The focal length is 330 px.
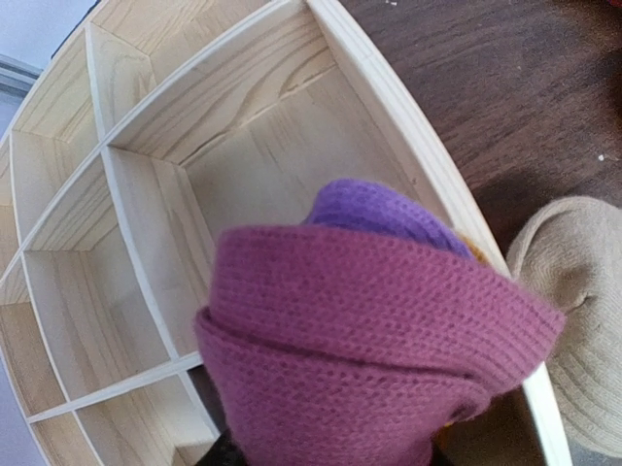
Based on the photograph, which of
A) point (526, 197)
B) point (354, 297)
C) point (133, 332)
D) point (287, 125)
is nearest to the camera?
point (354, 297)

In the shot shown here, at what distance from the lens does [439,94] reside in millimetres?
112

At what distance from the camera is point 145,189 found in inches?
4.17

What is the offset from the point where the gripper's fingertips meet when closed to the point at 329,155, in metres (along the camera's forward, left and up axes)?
(0.027, -0.003, 0.085)

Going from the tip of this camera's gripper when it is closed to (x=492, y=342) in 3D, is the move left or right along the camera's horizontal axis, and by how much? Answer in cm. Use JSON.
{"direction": "right", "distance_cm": 2.9}

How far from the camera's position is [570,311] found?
7.9 cm

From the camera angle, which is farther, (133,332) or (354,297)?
(133,332)

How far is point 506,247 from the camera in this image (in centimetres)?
10.6

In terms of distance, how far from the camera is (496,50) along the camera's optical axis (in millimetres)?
104

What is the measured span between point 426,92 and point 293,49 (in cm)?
5.3

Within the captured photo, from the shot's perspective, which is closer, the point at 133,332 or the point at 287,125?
the point at 287,125

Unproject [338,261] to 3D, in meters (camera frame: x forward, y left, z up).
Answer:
(0.052, -0.003, -0.003)

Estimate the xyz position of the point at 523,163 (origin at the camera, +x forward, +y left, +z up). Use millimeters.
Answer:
(103, -76, 29)

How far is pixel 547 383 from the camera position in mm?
60

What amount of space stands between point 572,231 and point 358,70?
0.080m

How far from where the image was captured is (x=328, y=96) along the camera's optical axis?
0.395 ft

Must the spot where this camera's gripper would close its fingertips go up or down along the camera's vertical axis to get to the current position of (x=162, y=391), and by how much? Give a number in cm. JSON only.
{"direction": "down", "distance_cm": 2.5}

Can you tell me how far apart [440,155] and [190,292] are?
88 millimetres

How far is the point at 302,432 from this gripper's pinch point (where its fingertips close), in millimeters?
48

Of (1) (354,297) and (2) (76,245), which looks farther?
(2) (76,245)

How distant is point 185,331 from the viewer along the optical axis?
0.094 metres

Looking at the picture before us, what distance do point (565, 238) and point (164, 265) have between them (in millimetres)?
128

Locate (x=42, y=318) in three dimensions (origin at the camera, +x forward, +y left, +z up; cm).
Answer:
(11.4, 13.2, -3.6)

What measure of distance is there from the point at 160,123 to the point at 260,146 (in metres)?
0.042

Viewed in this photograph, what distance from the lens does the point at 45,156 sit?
0.148m

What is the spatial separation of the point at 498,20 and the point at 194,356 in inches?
6.74

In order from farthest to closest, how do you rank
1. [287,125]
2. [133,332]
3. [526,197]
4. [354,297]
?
[133,332], [287,125], [526,197], [354,297]
